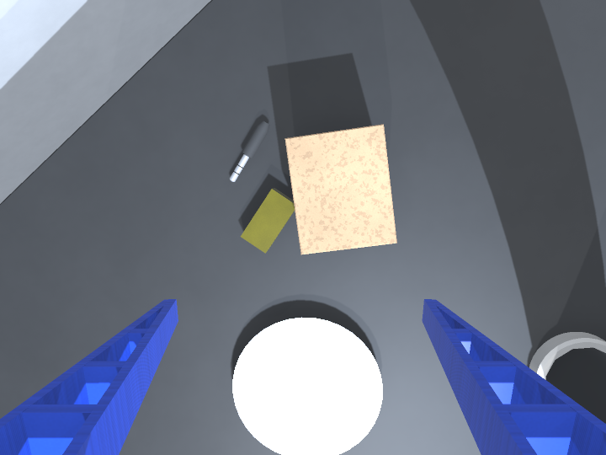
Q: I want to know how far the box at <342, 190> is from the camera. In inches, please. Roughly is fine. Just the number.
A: 14
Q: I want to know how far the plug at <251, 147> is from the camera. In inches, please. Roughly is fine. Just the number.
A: 18
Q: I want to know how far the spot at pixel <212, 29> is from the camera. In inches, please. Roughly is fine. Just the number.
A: 18
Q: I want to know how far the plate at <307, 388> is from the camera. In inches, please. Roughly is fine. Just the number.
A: 19
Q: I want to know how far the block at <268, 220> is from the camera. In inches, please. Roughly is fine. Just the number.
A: 18
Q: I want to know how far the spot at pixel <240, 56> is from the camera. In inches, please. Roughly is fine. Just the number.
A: 18
